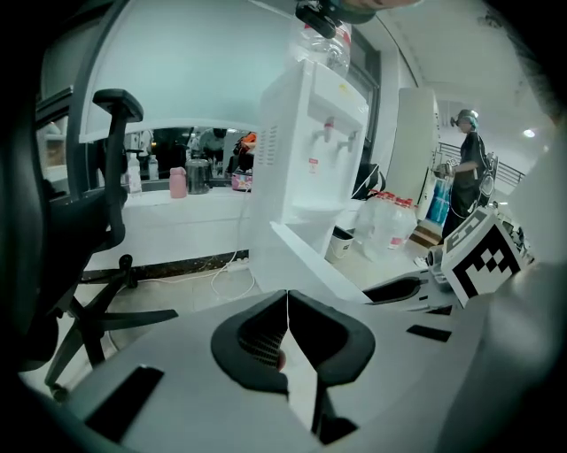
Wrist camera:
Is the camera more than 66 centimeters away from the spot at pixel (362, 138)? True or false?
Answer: False.
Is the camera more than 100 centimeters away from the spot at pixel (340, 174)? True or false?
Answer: False.
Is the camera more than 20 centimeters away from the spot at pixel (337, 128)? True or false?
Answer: True.
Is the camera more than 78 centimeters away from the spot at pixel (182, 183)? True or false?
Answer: False.
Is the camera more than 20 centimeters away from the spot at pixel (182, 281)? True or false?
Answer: True.
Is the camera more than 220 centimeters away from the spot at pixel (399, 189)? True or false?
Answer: False.
